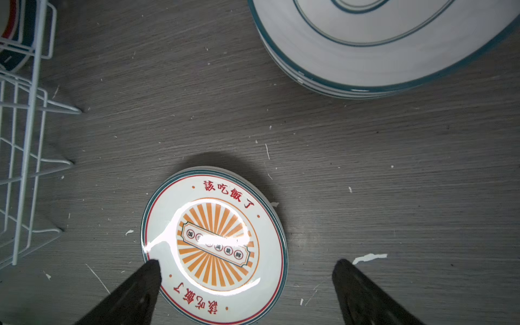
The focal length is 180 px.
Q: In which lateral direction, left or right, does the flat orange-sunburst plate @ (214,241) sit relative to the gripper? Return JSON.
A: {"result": "left"}
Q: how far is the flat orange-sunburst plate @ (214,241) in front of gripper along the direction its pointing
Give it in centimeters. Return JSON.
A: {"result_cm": 8.7}
